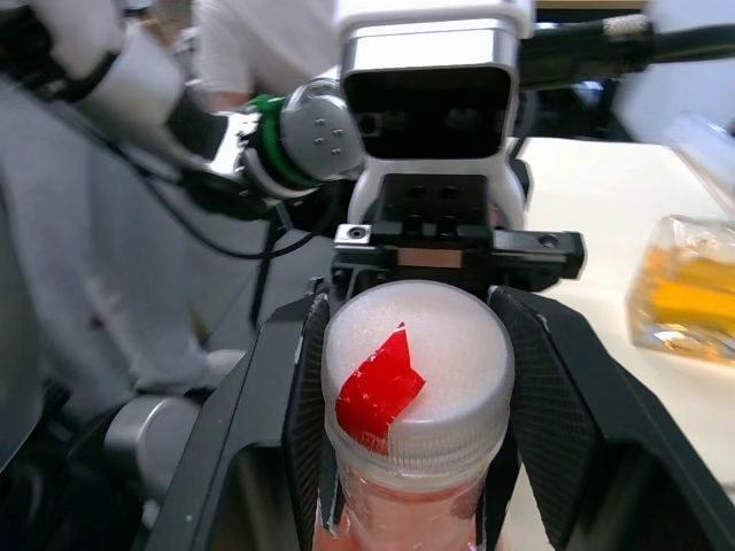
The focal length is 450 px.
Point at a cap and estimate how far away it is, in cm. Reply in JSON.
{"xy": [445, 435], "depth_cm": 7.4}
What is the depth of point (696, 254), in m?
0.291
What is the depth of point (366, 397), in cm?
7.5
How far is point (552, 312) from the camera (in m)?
0.076
